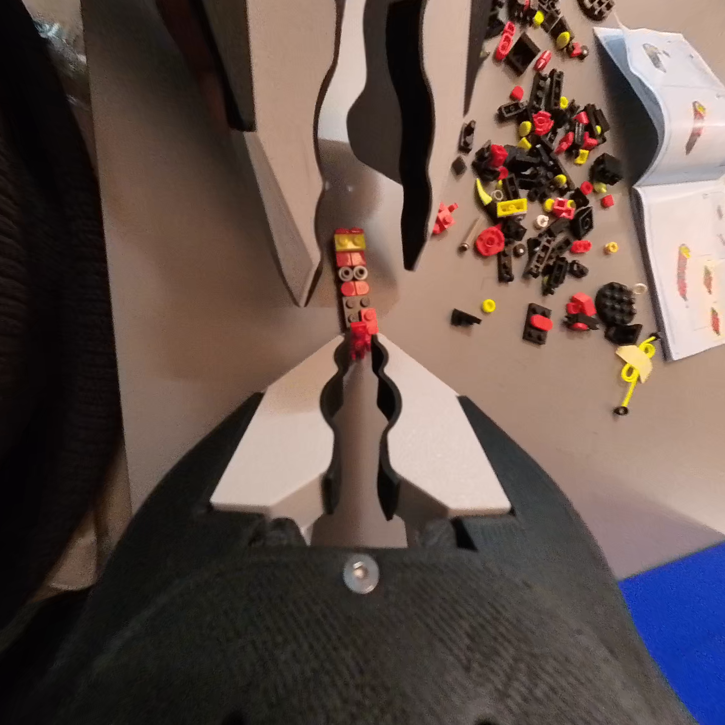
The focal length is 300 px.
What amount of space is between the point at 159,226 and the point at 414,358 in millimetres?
146

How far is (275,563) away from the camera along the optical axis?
0.051 metres

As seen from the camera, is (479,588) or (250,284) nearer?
(479,588)

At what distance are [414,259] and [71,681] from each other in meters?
0.162

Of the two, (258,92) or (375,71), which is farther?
(375,71)

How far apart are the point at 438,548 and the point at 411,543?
0.289 feet

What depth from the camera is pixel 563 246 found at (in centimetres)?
20.4

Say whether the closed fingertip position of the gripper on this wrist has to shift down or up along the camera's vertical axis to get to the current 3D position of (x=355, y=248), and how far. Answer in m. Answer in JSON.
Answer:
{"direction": "up", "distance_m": 0.046}

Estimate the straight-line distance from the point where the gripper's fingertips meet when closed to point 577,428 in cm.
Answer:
16.8

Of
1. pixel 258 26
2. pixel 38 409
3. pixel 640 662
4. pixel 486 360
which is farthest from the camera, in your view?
pixel 486 360

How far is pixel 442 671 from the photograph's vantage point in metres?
0.040

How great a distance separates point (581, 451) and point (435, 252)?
167mm

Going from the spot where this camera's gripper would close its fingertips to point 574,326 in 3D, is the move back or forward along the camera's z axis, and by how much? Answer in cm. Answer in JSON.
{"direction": "forward", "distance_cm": 5.1}

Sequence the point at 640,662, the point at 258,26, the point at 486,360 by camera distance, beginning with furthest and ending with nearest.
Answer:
the point at 486,360 > the point at 258,26 > the point at 640,662

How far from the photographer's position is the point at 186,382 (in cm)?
14.5

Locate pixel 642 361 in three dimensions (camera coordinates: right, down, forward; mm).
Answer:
(203, -1, 221)

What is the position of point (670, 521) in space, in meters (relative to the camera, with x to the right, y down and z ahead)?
(0.229, 0.118, 0.226)

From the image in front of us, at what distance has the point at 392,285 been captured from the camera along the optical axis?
176 mm

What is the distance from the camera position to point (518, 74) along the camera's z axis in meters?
0.207

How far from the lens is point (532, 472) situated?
0.071 metres

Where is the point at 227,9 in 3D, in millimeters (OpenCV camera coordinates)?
(-30, -80, 69)

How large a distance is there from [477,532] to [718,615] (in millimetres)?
233

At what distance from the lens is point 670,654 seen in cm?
14.9

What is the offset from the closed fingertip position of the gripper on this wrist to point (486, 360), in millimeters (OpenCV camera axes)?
(78, 13, 39)

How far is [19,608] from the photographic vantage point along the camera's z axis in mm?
159

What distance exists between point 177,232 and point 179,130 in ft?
0.168
